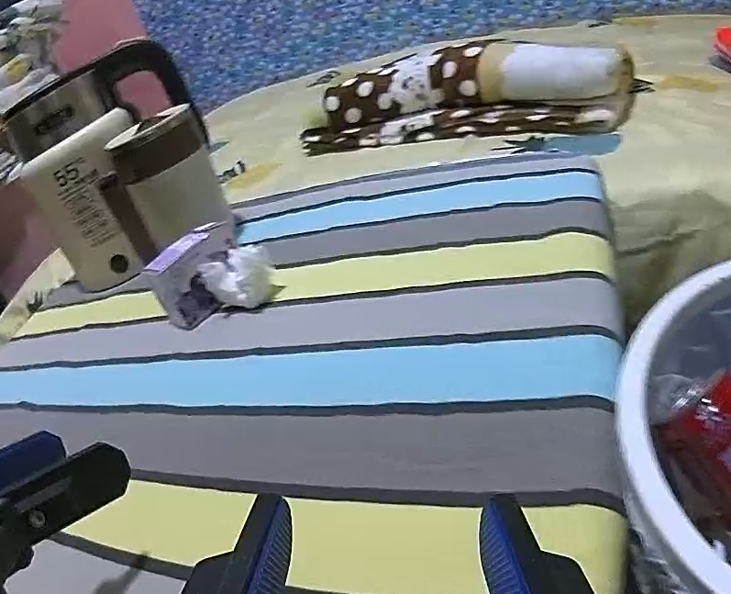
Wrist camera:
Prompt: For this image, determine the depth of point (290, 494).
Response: 24.3 centimeters

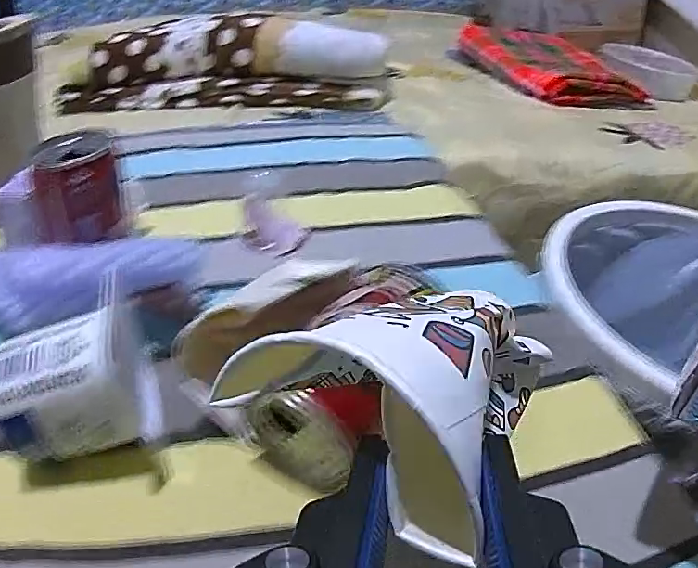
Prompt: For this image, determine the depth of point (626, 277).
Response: 41.3 centimeters

